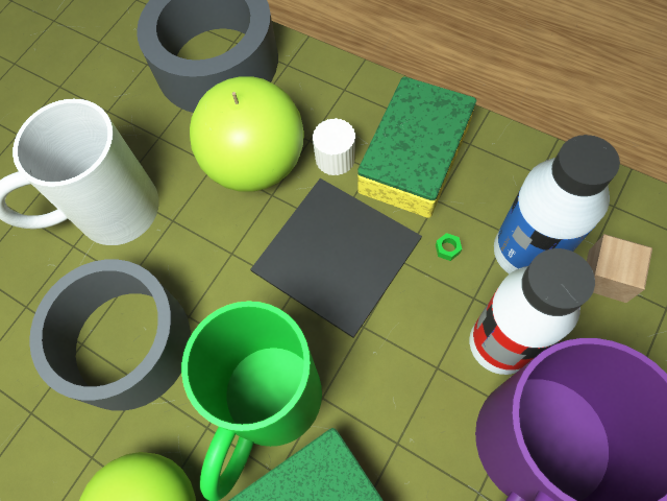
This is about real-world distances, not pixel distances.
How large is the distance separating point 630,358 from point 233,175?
0.26m

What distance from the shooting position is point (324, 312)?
0.41m

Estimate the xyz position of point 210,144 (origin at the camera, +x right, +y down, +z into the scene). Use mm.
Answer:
(-84, -72, 393)

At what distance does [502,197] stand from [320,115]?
6.19 inches

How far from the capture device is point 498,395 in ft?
1.10

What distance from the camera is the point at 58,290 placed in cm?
37.5

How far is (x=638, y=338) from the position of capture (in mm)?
396

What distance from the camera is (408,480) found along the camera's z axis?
0.37 metres

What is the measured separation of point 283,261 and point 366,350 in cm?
8.7

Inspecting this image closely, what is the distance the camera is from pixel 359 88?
484mm

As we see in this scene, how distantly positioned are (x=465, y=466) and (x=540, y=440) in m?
0.05

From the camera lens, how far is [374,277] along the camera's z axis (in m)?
0.42

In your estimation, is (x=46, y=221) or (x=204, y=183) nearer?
(x=46, y=221)

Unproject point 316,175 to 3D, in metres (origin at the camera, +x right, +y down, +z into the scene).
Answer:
(-0.014, -0.058, 0.454)

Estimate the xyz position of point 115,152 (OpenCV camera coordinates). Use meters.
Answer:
(-0.141, -0.063, 0.370)

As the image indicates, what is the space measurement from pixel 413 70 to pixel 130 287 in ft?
3.51

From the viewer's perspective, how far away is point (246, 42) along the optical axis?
1.467ft

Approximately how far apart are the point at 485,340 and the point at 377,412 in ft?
0.28

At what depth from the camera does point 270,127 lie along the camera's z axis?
391mm
